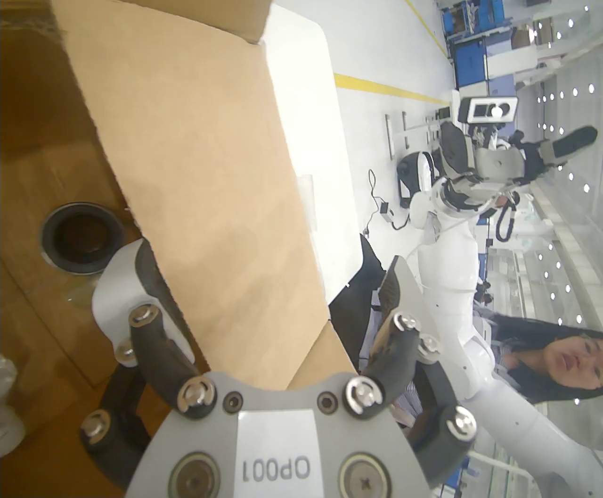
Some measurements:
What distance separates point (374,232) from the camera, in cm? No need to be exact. approximately 233 cm
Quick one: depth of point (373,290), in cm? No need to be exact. approximately 89 cm
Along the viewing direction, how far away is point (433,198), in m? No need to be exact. approximately 0.36 m
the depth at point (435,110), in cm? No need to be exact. approximately 473 cm
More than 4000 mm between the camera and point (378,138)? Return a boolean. false
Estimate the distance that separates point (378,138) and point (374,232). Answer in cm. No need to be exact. approximately 99 cm
